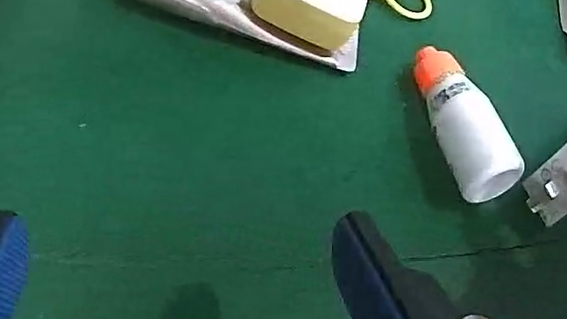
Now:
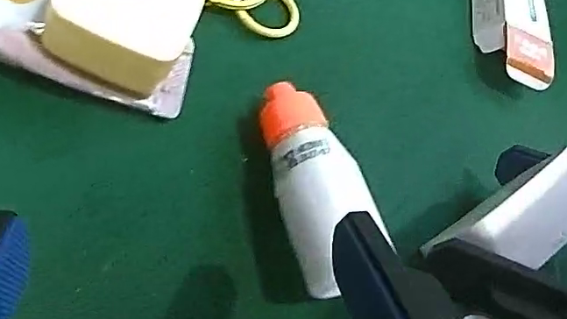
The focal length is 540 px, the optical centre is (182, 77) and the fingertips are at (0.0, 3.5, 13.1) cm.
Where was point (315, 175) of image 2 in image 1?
[462, 107]
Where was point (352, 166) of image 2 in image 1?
[488, 103]
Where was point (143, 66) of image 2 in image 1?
[335, 29]
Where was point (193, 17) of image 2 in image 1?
out of view
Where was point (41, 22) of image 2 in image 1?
out of view
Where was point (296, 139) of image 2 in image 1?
[446, 82]
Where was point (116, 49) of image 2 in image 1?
[318, 13]
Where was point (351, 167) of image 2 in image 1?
[487, 104]
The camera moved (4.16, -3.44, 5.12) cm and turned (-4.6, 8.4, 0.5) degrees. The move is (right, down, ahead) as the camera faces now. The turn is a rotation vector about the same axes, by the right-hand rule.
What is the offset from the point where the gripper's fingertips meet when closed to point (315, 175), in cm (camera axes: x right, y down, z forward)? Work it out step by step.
In image 1: (462, 107)
Lens distortion: large, but it has little effect on this depth
With the camera's turn undone = (462, 107) rotated by (4.6, -8.4, -0.5) degrees = (368, 61)
Disparity in y = 61 - 175 = -114 px
Pixels from centre = 61 - 77 = -16 px
Depth = (focal length × move down - pixels from centre × move ahead) / disparity = (540 × (-3.44) - (-16) × 5.12) / (-114) = (-1857.6 - (-81.92)) / (-114) = -1775.68 / (-114) = 15.6 cm
Right of the camera ≈ 4.0 cm
Down from the camera ≈ 2.9 cm
From the fingertips = (right, down, depth) - fingertips = (4.0, 2.9, 15.6) - (0.0, 3.5, 13.1) = (4.0, -0.6, 2.5) cm
Between the fingers? no
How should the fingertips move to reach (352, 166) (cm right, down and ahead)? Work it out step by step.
In image 1: (488, 103)
Lens distortion: large, but it has little effect on this depth
With the camera's turn undone = (488, 103) rotated by (4.6, -8.4, -0.5) degrees = (391, 57)
Disparity in y = 57 - 166 = -109 px
Pixels from centre = 57 - 77 = -20 px
Depth = (focal length × move down - pixels from centre × move ahead) / disparity = (540 × (-3.44) - (-20) × 5.12) / (-109) = (-1857.6 - (-102.4)) / (-109) = -1755.2 / (-109) = 16.1 cm
Right of the camera ≈ 5.3 cm
Down from the camera ≈ 2.8 cm
From the fingertips = (right, down, depth) - fingertips = (5.3, 2.8, 16.1) - (0.0, 3.5, 13.1) = (5.3, -0.7, 3.0) cm
Between the fingers? no
